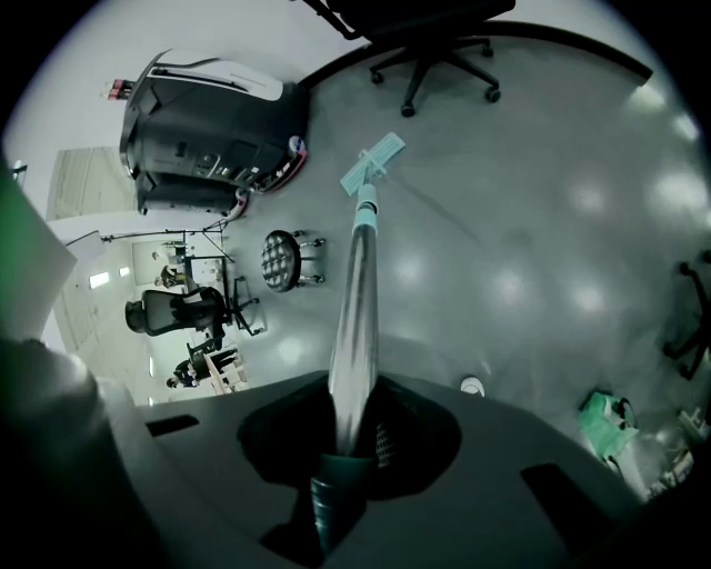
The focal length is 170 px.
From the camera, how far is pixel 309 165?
3.014 feet

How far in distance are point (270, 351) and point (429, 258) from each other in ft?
5.53

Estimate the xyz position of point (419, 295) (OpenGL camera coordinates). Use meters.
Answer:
(0.279, -0.037, -0.696)

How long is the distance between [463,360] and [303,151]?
4.679 ft

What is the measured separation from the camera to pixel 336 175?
82.8cm

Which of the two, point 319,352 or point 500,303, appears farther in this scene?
point 319,352

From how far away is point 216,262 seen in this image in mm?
1997

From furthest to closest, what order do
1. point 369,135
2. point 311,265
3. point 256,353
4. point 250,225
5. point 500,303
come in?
1. point 256,353
2. point 250,225
3. point 311,265
4. point 369,135
5. point 500,303

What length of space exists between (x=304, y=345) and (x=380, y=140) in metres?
1.36

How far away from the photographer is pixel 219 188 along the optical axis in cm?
115.9

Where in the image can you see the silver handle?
(358, 322)

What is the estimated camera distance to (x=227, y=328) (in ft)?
8.09

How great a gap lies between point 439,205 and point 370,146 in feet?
1.54

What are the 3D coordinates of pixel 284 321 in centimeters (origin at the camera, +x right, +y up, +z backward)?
(-56.9, -28.8, -129.3)

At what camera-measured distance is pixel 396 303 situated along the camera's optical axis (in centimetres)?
76.2

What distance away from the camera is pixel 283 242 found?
2.622 ft

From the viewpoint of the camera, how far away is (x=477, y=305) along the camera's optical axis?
57.4cm

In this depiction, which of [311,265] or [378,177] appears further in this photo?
[311,265]
